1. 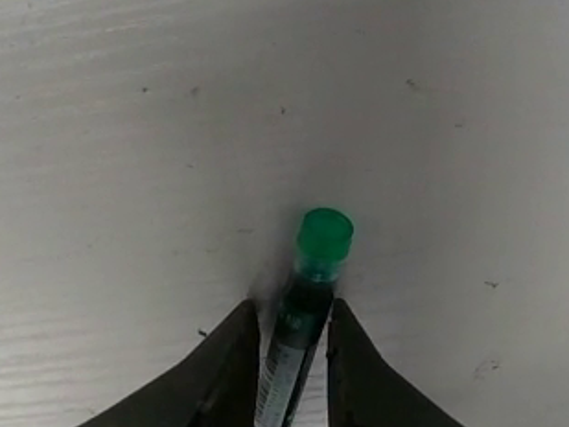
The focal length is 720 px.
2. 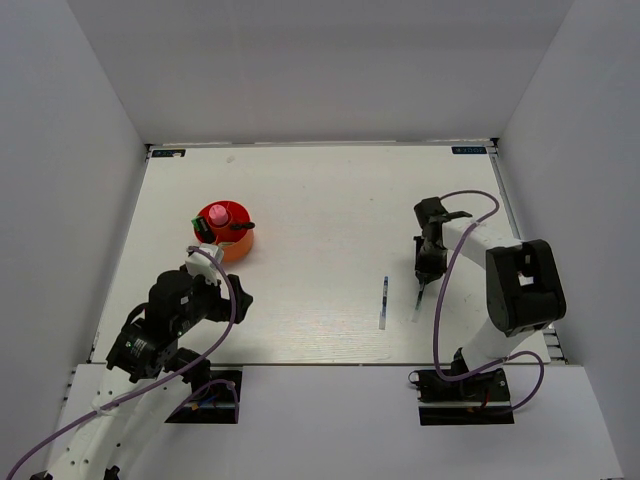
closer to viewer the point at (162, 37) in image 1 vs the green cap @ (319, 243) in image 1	the point at (162, 37) in image 1
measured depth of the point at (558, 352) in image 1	0.157 m
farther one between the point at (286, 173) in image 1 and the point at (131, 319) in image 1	the point at (131, 319) in image 1
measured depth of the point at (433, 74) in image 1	0.114 m
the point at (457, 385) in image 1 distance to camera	0.165 m
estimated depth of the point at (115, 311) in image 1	0.149 m
